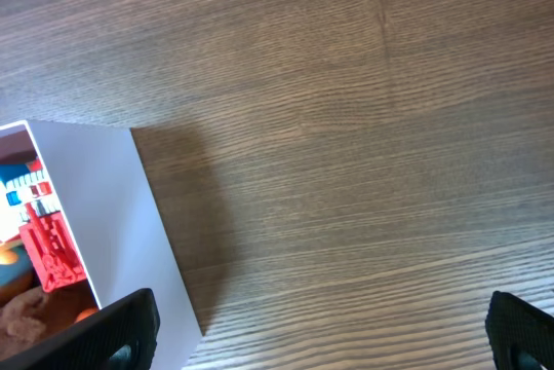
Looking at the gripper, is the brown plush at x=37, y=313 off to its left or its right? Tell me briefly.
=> Confirmed: left.
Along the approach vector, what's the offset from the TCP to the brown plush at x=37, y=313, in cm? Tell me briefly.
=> Approx. 10.1 cm.
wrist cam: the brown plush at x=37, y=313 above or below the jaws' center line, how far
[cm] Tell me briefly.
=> About 10.9 cm down.
